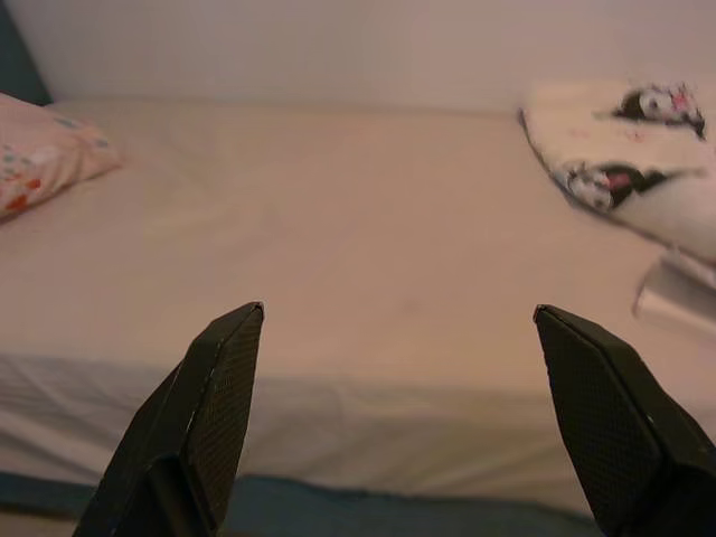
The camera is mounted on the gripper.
1. Between pixel 597,401 and pixel 593,411, what's the distance? Use cm. Digits only.
0.3
2. Camera-to-pixel 597,401 range? Use cm. Digits only.
8.1
3. Is pixel 227,323 at less than 4 cm from the camera?
No
4. please estimate depth for pixel 152,208
Use cm. Digits only.
74.2
5. How far into the scene is pixel 662,331, counting from the camera? Use cm. Digits only.
48.6
6. Guess how far pixel 593,411 is from the lens. Use cm. Digits only.
8.3
